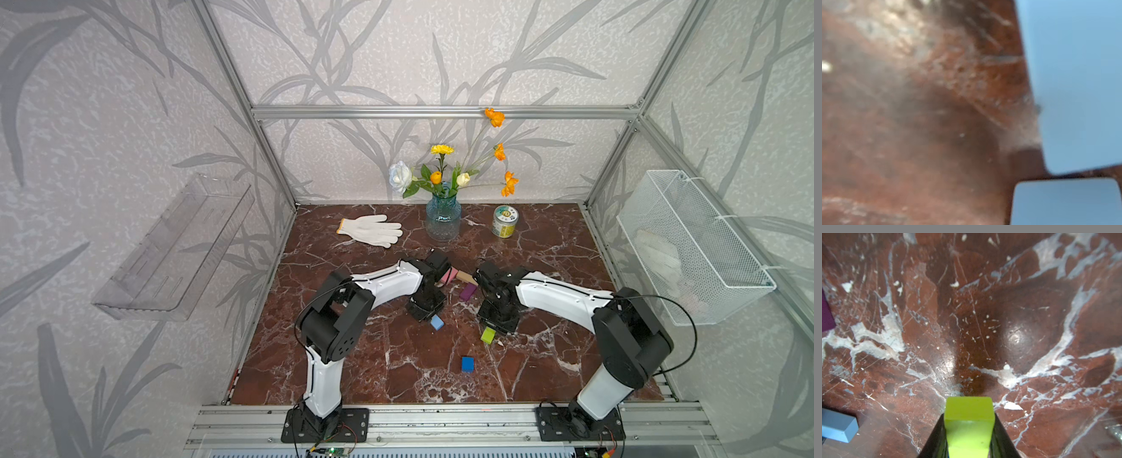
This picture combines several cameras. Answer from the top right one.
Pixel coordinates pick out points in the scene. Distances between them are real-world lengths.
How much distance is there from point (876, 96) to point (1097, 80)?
4.9 cm

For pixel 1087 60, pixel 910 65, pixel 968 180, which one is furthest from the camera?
pixel 968 180

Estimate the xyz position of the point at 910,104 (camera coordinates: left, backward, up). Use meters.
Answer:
(0.012, -0.075, 0.002)

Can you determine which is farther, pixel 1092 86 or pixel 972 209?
pixel 972 209

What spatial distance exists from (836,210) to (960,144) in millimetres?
41

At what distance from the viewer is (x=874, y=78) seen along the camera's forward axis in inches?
2.85

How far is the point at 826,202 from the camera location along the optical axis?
0.329ft

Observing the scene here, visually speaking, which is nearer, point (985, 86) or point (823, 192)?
point (985, 86)

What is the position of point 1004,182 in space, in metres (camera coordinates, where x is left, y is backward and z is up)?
(-0.010, -0.090, -0.018)

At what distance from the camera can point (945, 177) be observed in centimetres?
9.0

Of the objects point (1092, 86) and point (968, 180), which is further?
point (968, 180)

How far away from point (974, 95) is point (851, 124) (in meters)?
0.028

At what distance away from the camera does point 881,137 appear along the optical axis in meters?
0.083

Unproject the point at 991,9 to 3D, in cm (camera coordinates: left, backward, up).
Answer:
(-0.4, -5.8, 1.9)

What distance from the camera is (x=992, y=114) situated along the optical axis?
75 millimetres

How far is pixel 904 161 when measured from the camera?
88 millimetres

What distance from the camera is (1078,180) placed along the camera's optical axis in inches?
3.23

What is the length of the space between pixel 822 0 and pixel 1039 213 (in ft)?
0.207

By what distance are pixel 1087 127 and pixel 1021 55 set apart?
0.066 feet

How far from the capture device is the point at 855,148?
0.086 m

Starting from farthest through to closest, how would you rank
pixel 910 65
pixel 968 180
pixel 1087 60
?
pixel 968 180 > pixel 910 65 > pixel 1087 60

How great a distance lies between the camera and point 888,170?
0.090 meters
